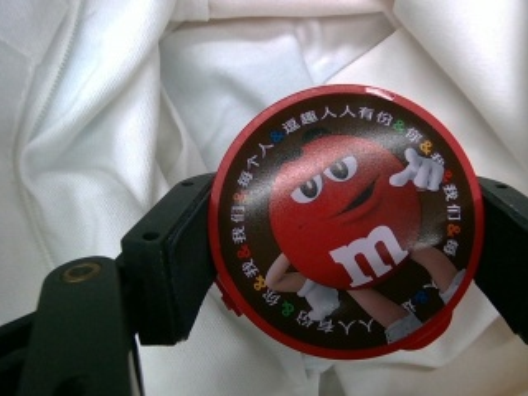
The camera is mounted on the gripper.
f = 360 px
Question: the round red candy tin at column 347, row 198, width
Round it.
Answer: 2 inches

